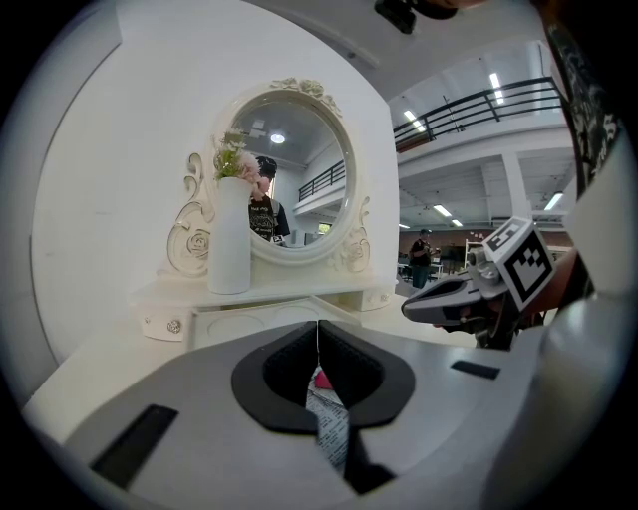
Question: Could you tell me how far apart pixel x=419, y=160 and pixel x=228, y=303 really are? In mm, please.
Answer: 3395 millimeters

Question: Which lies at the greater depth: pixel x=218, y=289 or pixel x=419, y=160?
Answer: pixel x=419, y=160

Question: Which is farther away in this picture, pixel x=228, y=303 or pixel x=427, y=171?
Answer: pixel x=427, y=171

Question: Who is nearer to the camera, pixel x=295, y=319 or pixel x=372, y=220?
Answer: pixel x=295, y=319

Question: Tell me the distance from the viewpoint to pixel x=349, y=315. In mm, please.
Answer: 243 millimeters

